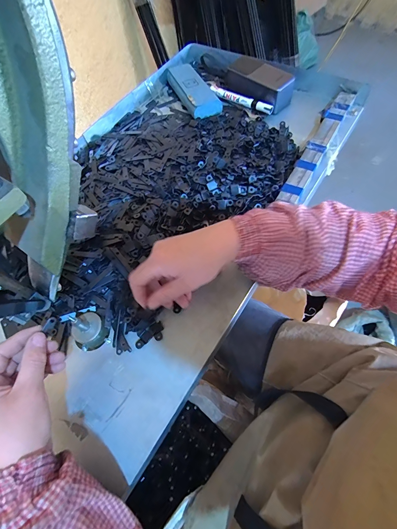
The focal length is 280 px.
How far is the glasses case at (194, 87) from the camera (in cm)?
57.0
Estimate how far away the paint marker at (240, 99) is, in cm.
54.2
